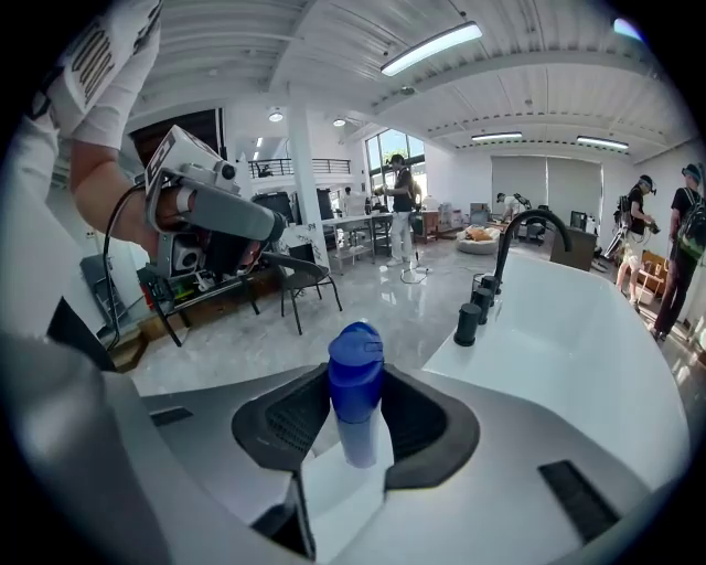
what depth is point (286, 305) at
1.82 meters
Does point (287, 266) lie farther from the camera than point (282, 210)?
Nope
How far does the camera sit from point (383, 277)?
2.25 meters
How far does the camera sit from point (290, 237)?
1.71 meters
